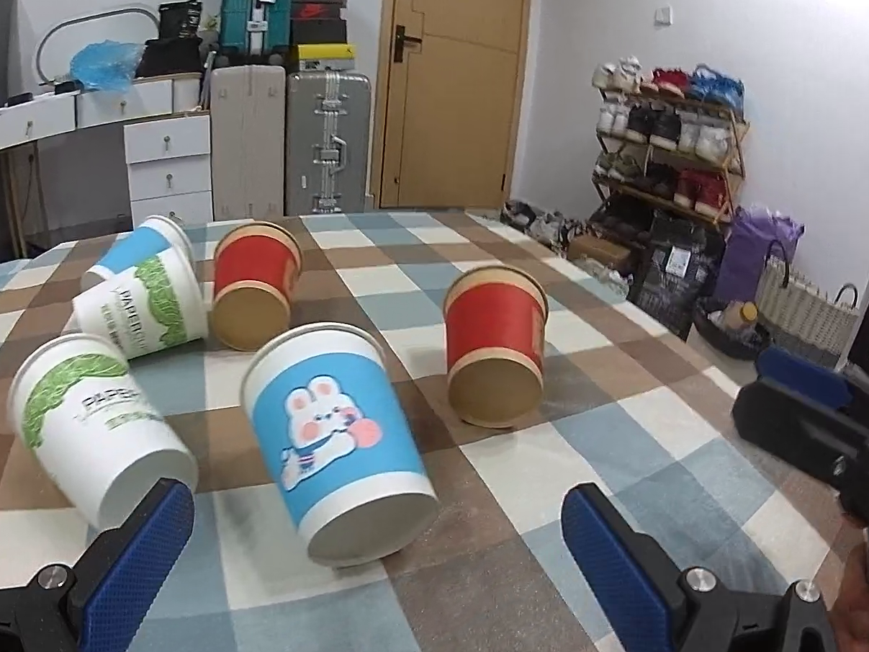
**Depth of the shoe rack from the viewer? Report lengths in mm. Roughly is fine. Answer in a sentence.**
From the lens, the shoe rack is about 1322 mm away.

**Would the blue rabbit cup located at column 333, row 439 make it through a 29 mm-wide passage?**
no

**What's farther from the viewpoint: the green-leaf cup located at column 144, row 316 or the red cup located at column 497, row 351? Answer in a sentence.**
Depth comparison of the green-leaf cup located at column 144, row 316 and the red cup located at column 497, row 351: the farther is the green-leaf cup.

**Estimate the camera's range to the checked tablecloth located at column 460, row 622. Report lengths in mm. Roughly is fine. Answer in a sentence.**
The checked tablecloth lies at roughly 148 mm from the camera.

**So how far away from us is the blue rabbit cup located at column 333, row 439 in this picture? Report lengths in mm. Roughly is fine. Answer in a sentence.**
The camera's distance to the blue rabbit cup located at column 333, row 439 comes out to 155 mm.

